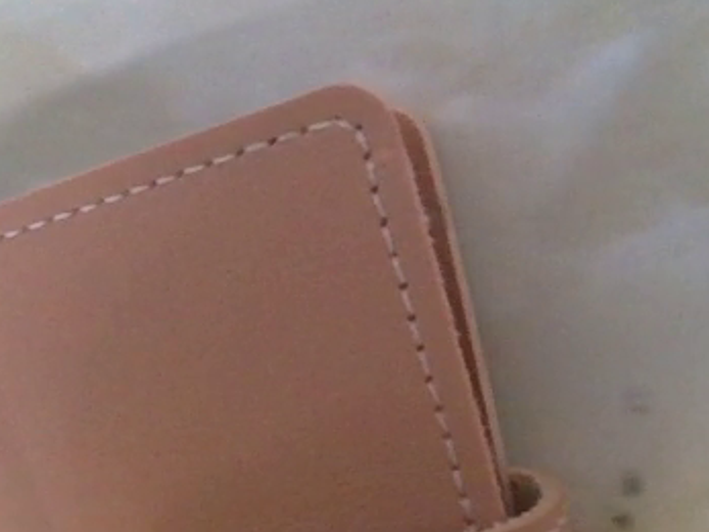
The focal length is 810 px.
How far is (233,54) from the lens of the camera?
9.4 centimetres

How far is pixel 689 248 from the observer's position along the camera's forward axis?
0.08m

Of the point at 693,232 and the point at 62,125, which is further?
the point at 62,125

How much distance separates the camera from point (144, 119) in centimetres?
9.9

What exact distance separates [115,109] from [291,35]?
0.081ft

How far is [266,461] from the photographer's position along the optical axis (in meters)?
0.08

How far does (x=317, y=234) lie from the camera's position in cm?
7.4

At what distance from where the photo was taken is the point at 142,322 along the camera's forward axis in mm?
81

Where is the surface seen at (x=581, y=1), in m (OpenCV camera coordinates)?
(0.022, -0.026, 0.082)

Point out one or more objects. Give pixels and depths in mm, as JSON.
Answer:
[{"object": "card holder", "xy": [182, 440], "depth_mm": 82}]

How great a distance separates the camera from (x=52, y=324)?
85 mm

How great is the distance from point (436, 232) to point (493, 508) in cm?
2.8

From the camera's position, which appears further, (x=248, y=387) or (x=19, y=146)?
(x=19, y=146)

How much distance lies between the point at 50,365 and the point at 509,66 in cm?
5.8

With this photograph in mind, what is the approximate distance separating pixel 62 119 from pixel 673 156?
0.07 metres

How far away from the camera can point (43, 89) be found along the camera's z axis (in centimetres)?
10.2

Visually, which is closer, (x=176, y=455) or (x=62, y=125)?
(x=176, y=455)

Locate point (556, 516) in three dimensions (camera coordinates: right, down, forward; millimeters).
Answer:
(19, 23, 73)
